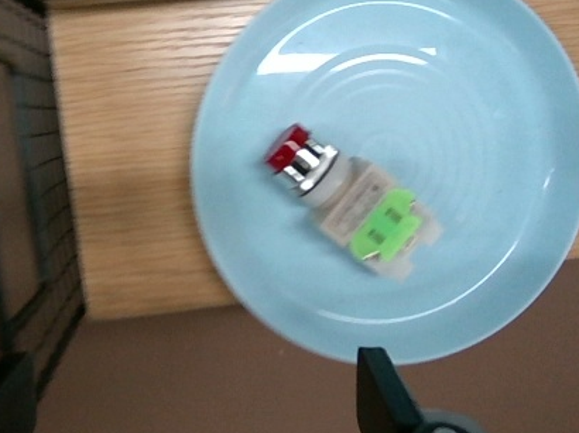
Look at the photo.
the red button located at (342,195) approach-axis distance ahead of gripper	5.2 inches
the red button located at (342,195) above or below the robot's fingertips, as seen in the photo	above
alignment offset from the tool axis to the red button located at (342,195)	right 2.7 inches and up 1.2 inches
